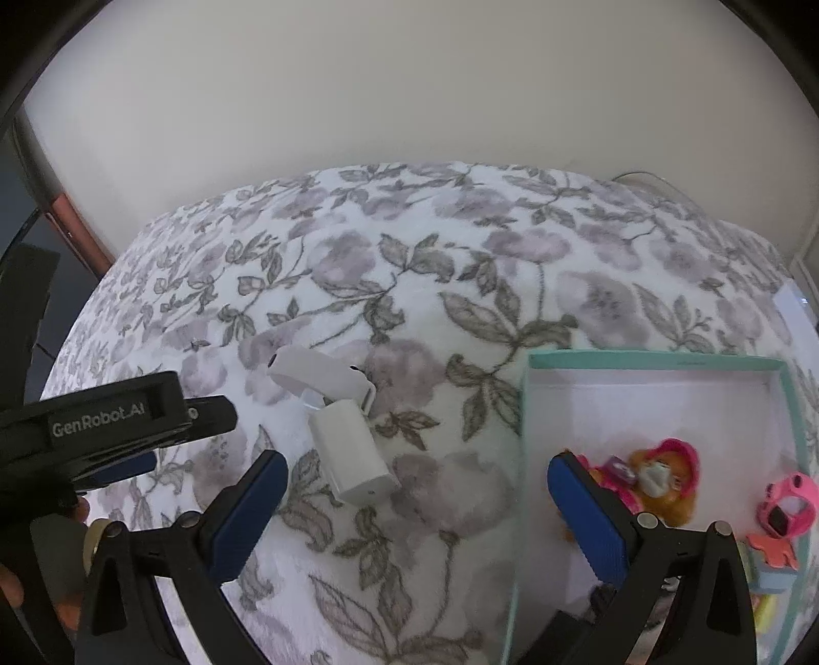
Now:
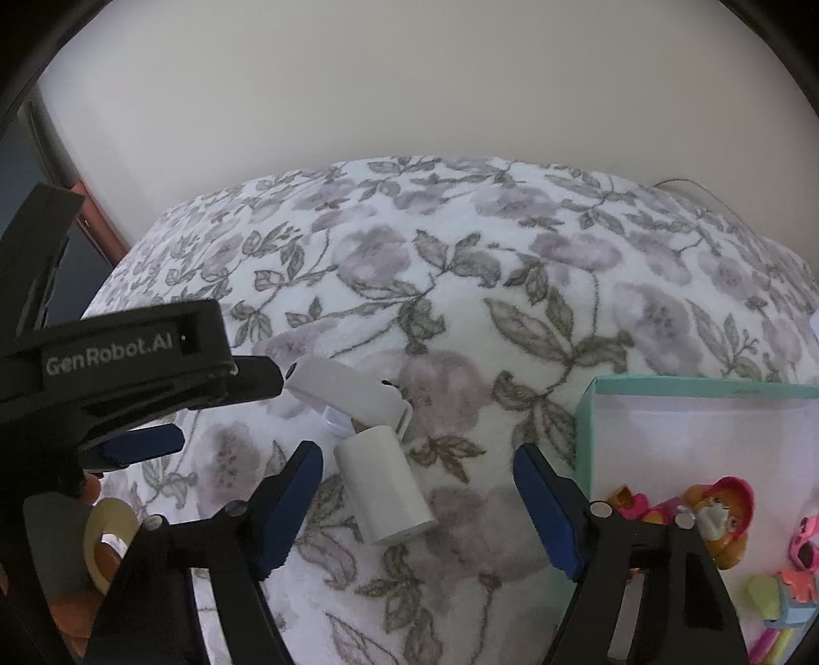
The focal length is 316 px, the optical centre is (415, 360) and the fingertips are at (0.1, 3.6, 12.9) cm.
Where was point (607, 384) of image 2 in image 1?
[541, 359]
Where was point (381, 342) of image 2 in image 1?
[350, 335]
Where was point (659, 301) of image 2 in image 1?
[603, 286]
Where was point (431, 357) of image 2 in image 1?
[392, 345]
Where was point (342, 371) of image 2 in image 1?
[316, 359]
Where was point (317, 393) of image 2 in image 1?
[296, 377]
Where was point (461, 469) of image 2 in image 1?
[419, 439]
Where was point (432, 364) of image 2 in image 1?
[393, 351]
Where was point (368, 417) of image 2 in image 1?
[336, 395]
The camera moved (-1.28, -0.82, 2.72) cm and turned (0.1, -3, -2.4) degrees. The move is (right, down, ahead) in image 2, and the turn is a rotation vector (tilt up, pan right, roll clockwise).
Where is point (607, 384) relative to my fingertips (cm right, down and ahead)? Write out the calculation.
Same point in image 1: (541, 359)
Lens distortion: too large to triangulate
Estimated depth ~ 12.2 cm
Right of the camera ~ 8.6 cm
Down from the camera ~ 1.1 cm
Offset = (right, down, depth) - fingertips = (8.6, 1.1, 12.2) - (0.1, 3.6, 12.9) = (8.5, -2.5, -0.7) cm
If I closed now, would that point be between the fingertips? no
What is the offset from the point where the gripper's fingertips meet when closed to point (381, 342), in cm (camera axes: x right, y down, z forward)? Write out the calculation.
Same point in image 1: (350, 335)
Lens distortion: too large to triangulate
Estimated depth ~ 18.9 cm
Right of the camera = (x - centre x) * depth / focal length = (381 - 415) * 18.9 / 316 = -2.0 cm
Down from the camera = (y - centre y) * depth / focal length = (342 - 360) * 18.9 / 316 = -1.1 cm
Offset = (right, down, depth) - fingertips = (-2.0, -1.1, 18.9) - (0.1, 3.6, 12.9) = (-2.1, -4.7, 6.0) cm
If I closed now, would that point be between the fingertips? no
